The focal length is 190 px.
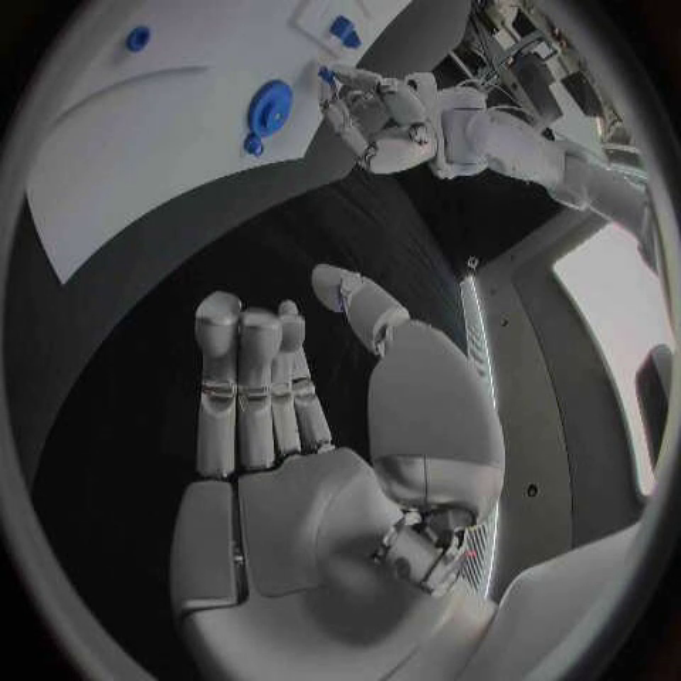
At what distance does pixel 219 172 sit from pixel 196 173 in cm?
3.7

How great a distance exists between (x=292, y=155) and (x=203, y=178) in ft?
0.624

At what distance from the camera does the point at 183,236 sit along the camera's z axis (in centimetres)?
20.4

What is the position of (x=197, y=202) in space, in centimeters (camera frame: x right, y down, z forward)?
(-18.0, -14.4, 18.7)

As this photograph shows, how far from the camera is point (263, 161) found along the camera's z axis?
0.769ft

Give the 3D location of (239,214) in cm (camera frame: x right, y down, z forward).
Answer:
(-17.8, -18.5, 30.0)

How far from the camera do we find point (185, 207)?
17.3cm

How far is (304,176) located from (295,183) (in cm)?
2.9

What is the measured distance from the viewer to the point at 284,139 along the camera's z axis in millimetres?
232

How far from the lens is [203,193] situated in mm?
187

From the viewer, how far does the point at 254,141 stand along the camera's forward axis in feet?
0.564

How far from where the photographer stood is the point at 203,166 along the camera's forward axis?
0.487ft

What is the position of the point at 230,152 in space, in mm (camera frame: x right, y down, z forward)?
(-126, -181, 167)

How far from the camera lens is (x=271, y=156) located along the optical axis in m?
0.243

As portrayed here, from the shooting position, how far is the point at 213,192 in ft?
0.664
